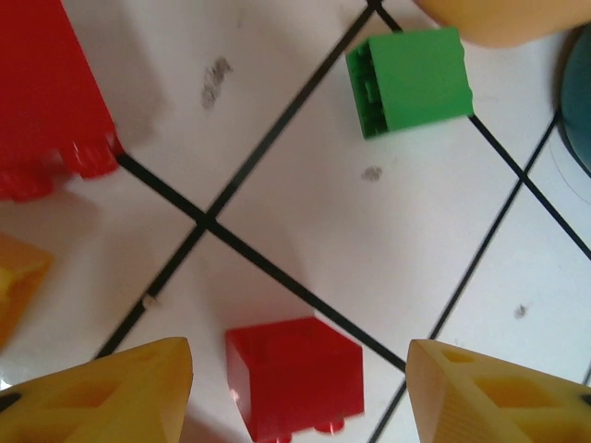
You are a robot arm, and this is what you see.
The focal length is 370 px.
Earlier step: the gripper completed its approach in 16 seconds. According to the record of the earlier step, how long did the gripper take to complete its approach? The gripper took 16 seconds to complete its approach.
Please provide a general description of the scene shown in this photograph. Several brightly coloured toy bricks and other objects rest on a white surface crossed by dark lines. Two yellow gripper fingers extend into the view from the lower edge, on either side of one of the bricks. Parts of other colourful objects are visible along the borders of the image.
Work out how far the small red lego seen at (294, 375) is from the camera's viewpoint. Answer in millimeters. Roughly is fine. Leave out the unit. 92
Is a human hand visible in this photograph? No, a human hand is not visible in the photograph.
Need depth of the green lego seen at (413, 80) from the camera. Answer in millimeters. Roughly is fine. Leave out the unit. 122
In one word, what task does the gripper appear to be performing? Grasping.
